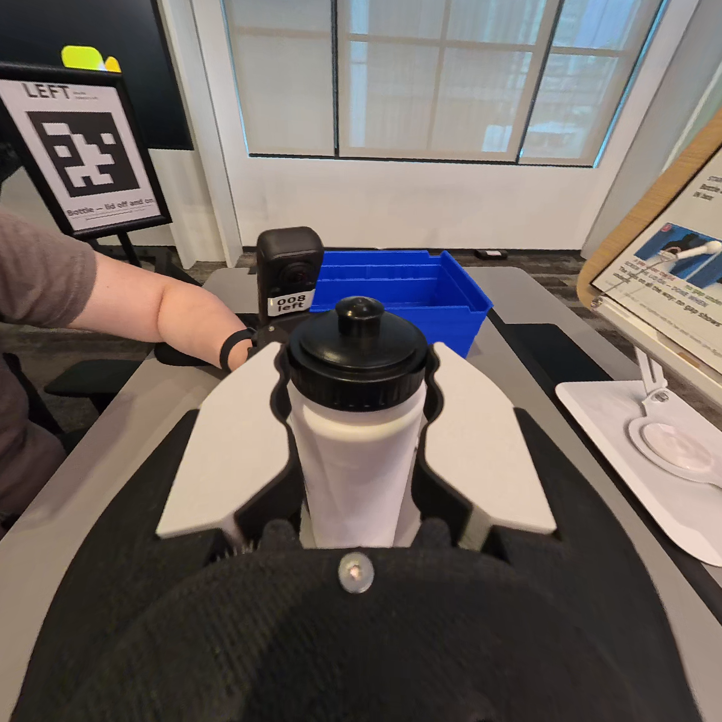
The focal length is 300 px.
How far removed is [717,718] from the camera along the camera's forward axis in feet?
0.629

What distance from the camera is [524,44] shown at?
2187mm

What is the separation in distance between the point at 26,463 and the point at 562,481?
55.3 centimetres

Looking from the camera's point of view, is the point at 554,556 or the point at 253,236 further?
the point at 253,236

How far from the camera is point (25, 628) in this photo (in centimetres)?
21.8

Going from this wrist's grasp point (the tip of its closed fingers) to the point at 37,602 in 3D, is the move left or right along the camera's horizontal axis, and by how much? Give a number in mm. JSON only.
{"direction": "left", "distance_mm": 244}

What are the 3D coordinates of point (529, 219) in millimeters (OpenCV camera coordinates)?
(1593, -1338, 2862)

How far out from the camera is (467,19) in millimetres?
2090

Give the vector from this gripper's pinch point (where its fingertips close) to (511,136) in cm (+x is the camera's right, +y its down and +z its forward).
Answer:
(124.8, -185.9, 236.9)

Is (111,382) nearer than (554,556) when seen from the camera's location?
No

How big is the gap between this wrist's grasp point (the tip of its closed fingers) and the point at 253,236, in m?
3.026

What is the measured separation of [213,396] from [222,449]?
0.080ft

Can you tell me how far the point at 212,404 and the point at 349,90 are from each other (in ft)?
9.746

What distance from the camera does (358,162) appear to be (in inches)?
98.05

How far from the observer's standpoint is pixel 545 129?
2.503m

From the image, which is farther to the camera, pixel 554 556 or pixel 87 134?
pixel 87 134

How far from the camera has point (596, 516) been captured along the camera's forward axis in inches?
2.46

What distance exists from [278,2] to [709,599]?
3164 millimetres

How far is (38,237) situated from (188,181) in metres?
2.518

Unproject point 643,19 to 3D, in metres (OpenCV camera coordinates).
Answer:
(2.005, -2.424, 2.150)

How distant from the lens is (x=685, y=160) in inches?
11.93

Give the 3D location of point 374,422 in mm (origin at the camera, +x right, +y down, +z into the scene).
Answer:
(6, 27, 134)

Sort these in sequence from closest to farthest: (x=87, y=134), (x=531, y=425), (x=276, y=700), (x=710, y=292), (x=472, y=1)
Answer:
1. (x=276, y=700)
2. (x=531, y=425)
3. (x=710, y=292)
4. (x=87, y=134)
5. (x=472, y=1)

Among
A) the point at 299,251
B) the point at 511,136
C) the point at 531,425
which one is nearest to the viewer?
the point at 531,425

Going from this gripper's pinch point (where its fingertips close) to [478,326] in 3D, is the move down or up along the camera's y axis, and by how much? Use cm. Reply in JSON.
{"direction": "up", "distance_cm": 4.1}

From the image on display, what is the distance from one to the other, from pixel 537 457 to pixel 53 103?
1.008 m

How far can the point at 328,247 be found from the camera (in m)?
2.884
